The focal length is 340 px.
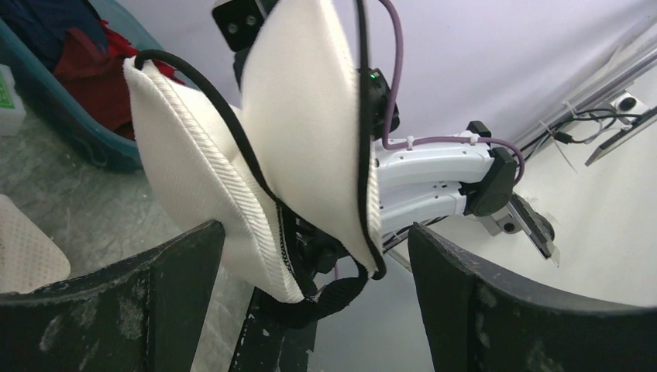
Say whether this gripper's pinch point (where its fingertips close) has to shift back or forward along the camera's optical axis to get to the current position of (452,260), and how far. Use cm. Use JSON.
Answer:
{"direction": "back", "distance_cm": 5.2}

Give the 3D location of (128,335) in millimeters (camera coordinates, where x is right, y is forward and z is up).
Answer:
(-48, 80, -35)

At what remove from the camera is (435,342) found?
0.110m

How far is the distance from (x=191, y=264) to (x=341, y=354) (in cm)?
51.6

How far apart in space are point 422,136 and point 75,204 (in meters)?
0.633

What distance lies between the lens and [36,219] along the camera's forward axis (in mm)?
366

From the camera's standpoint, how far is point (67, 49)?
0.450 m

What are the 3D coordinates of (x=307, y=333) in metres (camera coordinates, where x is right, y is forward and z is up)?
(-0.033, 0.536, -0.234)

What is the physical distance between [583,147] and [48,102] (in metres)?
0.973

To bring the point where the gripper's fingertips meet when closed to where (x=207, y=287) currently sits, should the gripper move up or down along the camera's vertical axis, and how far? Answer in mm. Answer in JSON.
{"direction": "down", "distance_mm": 22}

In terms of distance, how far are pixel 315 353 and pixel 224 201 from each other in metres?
0.462

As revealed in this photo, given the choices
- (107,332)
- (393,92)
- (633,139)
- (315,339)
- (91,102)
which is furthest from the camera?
(633,139)

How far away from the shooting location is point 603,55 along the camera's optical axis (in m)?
0.660

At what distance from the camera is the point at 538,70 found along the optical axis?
0.674 meters

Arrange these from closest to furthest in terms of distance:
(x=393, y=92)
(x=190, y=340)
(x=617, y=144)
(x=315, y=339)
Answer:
(x=190, y=340), (x=393, y=92), (x=315, y=339), (x=617, y=144)

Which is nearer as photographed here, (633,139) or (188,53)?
(188,53)

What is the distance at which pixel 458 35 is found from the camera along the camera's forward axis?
25.17 inches

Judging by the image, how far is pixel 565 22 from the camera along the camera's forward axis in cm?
63.2

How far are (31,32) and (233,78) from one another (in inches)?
12.68

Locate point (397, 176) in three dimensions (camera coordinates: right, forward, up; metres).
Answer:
(0.090, 0.430, 0.015)

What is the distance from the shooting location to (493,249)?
1.100 metres

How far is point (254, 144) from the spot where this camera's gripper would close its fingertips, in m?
0.049

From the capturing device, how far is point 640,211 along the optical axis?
1046 millimetres

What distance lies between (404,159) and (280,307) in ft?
0.957

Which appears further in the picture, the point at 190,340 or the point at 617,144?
the point at 617,144

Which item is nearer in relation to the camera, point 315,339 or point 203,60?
point 315,339

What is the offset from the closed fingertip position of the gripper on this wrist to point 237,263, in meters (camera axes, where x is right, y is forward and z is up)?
(-0.034, 0.000, -0.016)
